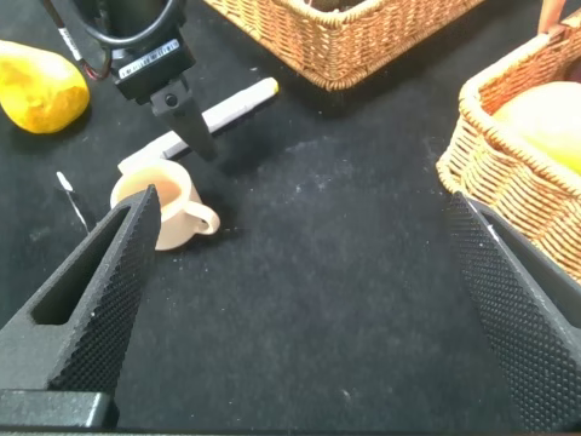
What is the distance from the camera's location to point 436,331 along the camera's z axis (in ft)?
0.760

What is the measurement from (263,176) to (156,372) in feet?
0.516

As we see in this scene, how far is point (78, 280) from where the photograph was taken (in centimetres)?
9.0

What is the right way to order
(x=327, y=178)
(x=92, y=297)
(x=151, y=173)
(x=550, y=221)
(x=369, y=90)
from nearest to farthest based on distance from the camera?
(x=92, y=297) → (x=550, y=221) → (x=151, y=173) → (x=327, y=178) → (x=369, y=90)

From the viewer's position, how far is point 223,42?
406 mm

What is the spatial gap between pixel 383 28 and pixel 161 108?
0.655 feet

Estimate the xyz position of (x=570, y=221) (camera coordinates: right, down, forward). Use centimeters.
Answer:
(14.8, 0.2, 21.3)

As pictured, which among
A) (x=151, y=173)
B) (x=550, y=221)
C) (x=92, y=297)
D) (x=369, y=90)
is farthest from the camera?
(x=369, y=90)

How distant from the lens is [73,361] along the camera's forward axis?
0.234 feet

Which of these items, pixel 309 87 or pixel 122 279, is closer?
pixel 122 279

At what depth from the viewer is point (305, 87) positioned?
1.168 ft

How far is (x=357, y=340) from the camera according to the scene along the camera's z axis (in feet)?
0.764

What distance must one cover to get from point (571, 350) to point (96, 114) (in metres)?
0.397

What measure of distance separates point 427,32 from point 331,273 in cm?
25.6

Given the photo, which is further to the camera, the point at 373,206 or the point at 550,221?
the point at 373,206

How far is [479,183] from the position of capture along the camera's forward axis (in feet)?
0.836

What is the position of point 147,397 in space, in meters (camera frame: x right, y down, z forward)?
(-0.085, 0.106, 0.226)

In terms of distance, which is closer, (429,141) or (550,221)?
(550,221)

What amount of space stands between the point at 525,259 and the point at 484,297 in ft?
0.044

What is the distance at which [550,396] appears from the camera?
0.073 m

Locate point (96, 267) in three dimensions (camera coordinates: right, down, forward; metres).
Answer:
(-0.048, 0.012, 0.095)

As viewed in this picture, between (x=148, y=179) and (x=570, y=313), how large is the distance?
0.255m

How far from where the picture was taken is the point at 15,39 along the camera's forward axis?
0.456 m
